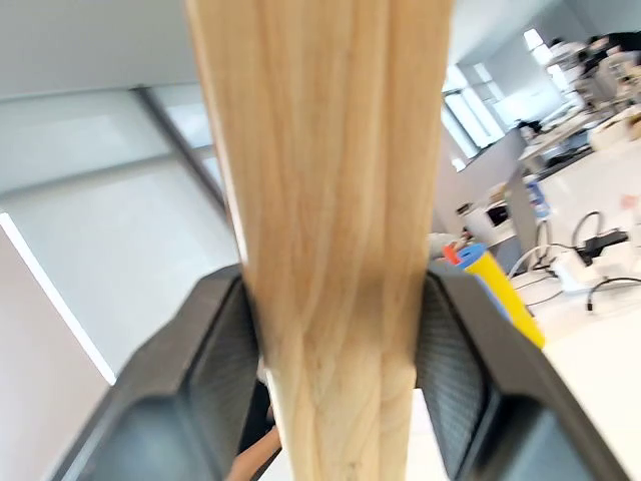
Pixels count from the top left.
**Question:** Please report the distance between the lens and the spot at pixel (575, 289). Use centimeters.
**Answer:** 61 cm

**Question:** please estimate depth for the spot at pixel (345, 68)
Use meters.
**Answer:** 0.06 m

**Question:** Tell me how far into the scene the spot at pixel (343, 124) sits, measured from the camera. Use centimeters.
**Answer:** 6 cm

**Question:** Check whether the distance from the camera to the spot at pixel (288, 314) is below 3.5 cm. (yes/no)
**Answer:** No

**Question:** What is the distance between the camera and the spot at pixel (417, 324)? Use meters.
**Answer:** 0.08 m

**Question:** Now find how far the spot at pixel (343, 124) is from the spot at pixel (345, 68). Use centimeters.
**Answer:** 1 cm

